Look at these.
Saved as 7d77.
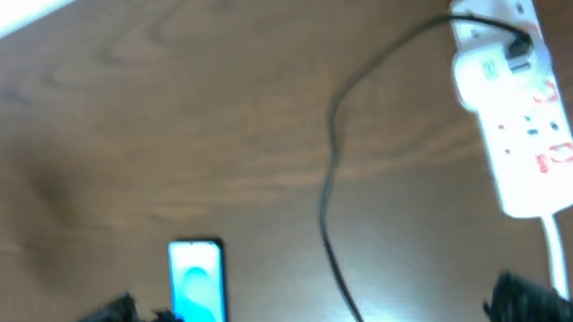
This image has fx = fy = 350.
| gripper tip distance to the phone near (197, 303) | 37.6 centimetres |
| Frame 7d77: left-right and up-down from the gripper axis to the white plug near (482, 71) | right: 14.8 centimetres, up: 3.5 centimetres |
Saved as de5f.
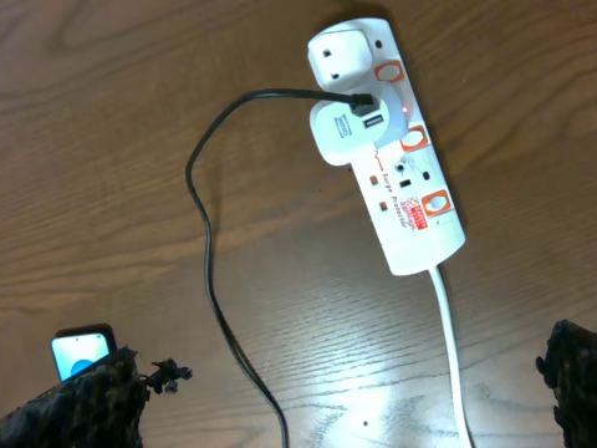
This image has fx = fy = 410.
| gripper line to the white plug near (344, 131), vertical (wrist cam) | up: 0.9 centimetres |
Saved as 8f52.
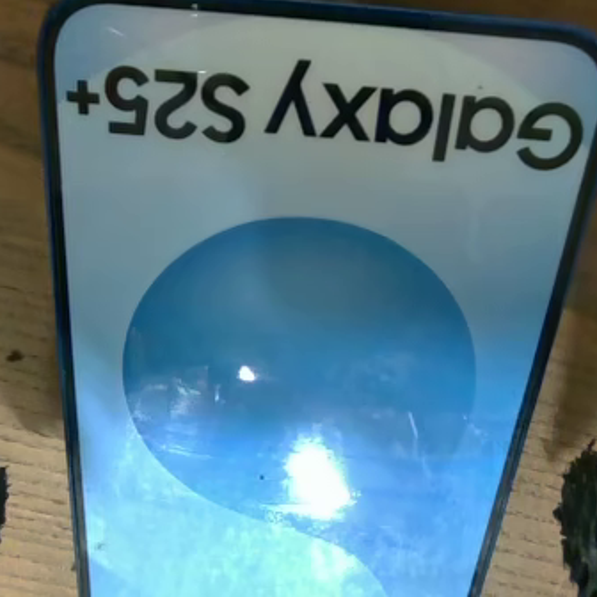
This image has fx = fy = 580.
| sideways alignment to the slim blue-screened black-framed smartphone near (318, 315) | right: 0.6 centimetres |
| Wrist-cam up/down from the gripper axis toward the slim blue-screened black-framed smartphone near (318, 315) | up |
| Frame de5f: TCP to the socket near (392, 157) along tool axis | 23.9 centimetres |
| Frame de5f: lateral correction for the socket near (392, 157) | right |
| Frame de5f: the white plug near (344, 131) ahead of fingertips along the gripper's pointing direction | 22.4 centimetres |
